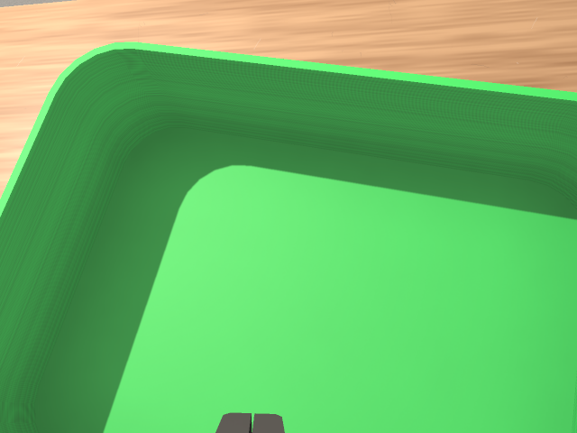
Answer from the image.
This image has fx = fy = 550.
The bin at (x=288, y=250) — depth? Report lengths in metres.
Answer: About 0.272 metres from the camera.
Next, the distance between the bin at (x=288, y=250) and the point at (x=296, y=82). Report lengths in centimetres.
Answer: About 8.3 centimetres apart.
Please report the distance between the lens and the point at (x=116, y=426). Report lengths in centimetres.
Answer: Depth: 25.4 centimetres.
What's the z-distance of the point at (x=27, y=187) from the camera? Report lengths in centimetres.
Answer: Estimated at 23.5 centimetres.
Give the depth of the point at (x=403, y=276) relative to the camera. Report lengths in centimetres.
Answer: I'd say 25.8 centimetres.
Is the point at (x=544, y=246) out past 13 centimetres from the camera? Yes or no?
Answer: yes
